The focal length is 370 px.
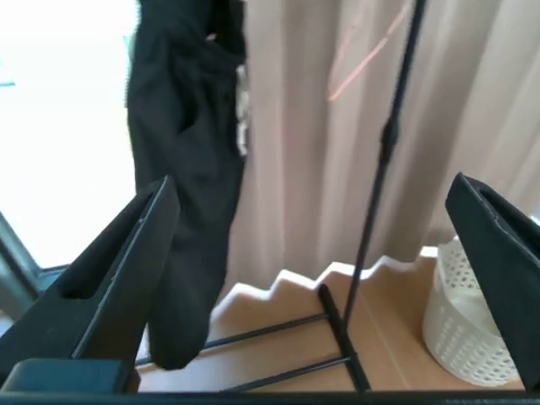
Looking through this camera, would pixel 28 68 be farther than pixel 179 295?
Yes

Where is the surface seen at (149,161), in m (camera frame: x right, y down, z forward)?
(-0.137, -0.047, 0.428)

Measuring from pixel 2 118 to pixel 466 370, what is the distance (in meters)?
1.525

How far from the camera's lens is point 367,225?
2.834ft

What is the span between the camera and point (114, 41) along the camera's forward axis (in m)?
0.967

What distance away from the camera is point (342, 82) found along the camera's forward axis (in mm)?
874

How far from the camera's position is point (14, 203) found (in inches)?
47.89

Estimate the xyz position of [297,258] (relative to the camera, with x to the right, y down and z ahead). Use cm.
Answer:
(10.4, 20.7, 136.9)

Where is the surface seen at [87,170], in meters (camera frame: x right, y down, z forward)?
(-0.581, -0.103, 1.201)

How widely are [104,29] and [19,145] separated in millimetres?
436

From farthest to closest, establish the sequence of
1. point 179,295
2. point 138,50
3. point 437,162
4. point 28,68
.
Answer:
1. point 437,162
2. point 28,68
3. point 179,295
4. point 138,50

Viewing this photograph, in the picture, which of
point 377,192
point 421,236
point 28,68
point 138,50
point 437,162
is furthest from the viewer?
point 421,236

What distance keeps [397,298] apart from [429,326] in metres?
0.228

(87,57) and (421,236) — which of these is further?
(421,236)

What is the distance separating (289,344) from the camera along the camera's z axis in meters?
1.256

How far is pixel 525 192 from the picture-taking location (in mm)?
1405

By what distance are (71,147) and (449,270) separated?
4.200ft

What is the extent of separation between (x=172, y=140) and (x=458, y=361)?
3.580 ft

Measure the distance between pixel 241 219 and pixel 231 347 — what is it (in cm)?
45.8

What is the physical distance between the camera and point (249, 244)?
3.970ft

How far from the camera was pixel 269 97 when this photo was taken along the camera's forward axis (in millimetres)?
904

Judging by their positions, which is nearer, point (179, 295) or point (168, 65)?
point (168, 65)

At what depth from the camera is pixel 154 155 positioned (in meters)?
0.433
